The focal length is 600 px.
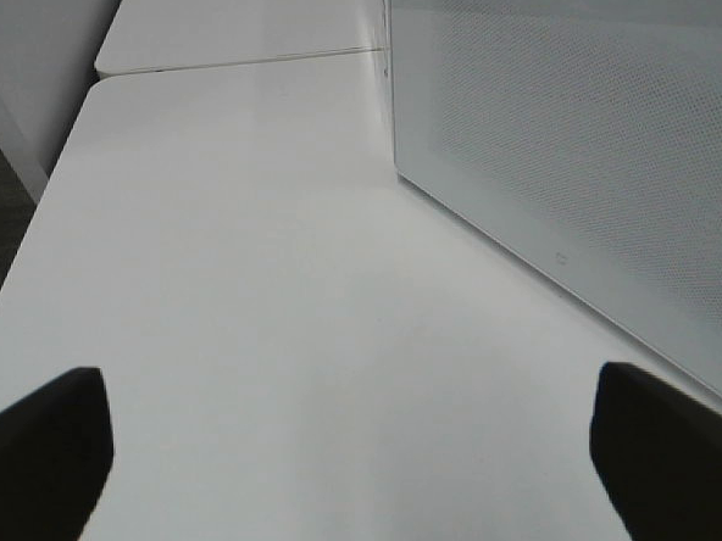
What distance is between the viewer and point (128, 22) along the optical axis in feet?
2.475

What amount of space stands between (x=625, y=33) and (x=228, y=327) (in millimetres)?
317

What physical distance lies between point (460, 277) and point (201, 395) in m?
0.205

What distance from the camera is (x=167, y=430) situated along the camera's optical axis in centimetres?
40.0

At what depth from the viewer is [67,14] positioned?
66.0 cm

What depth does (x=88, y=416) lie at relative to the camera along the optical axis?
0.111 m

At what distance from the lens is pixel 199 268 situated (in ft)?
1.599

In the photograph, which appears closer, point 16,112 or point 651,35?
point 651,35

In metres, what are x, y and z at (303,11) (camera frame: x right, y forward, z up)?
(-0.071, 0.735, 0.320)

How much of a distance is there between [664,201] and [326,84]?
0.401 metres

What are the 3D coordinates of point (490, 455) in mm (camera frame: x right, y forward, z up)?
(78, 371, -112)

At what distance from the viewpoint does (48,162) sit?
1.973ft

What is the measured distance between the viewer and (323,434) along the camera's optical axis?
0.389m

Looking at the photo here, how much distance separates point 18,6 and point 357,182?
1.202 feet

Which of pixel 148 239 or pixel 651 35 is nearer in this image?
pixel 651 35

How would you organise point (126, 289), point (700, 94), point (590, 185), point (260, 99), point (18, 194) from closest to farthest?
point (700, 94)
point (590, 185)
point (126, 289)
point (260, 99)
point (18, 194)

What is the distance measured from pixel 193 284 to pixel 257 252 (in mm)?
57

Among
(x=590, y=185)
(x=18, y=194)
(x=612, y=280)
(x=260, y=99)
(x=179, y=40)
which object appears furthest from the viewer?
(x=18, y=194)

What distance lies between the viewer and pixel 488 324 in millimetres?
428

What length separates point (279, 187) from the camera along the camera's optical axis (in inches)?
21.24

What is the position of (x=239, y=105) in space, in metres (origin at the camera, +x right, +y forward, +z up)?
(-0.127, 0.625, 0.173)

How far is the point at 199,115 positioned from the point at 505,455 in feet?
1.476

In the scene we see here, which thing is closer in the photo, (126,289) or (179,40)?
(126,289)
